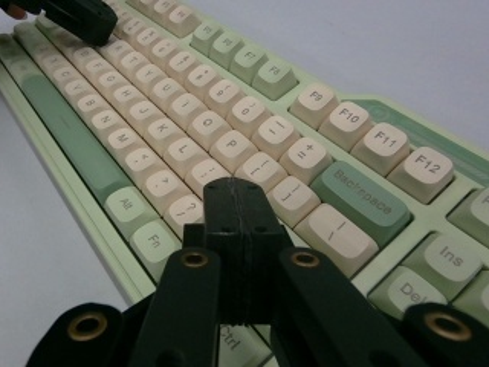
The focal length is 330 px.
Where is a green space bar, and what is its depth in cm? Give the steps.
Pixel: (103, 176)
Edge pixels: (60, 145), (84, 126)
Apparent span = √((84 − 60)² + (145 − 126)²) = 31 px
Real span ≈ 1.6 cm
Distance from the camera = focal length × real span ÷ apparent span = 330 × 1.6 ÷ 31 = 17.0 cm
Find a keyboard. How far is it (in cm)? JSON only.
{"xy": [168, 110], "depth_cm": 18.1}
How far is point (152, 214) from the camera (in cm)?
14.4
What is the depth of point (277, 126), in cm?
15.4
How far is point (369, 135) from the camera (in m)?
0.14
